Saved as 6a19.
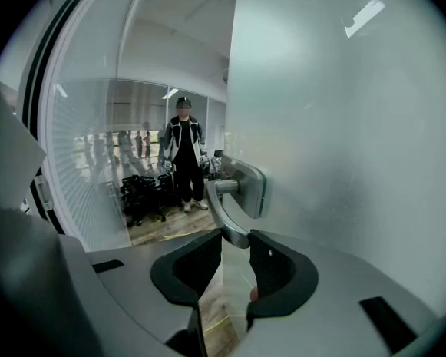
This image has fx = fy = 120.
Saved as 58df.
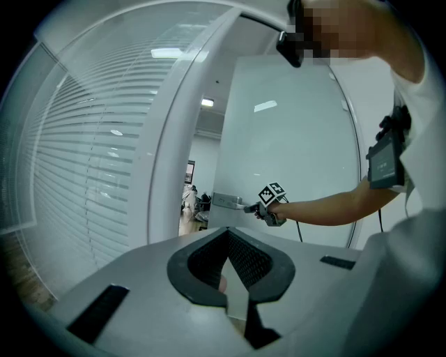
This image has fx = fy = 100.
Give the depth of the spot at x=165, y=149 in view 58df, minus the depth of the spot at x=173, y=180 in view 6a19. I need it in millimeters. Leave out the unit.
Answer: -1618
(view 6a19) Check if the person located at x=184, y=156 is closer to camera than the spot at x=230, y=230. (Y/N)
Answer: N
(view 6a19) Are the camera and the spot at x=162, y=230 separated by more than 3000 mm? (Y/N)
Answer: N
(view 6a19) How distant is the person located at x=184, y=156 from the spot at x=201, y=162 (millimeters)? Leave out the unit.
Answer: 285
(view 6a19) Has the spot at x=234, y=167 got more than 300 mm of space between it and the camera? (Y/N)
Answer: N
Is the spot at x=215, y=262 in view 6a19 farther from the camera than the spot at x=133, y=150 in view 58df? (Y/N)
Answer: N
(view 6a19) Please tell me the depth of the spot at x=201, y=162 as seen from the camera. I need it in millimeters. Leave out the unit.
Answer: 1776
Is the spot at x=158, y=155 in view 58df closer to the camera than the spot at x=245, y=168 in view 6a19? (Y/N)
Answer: N
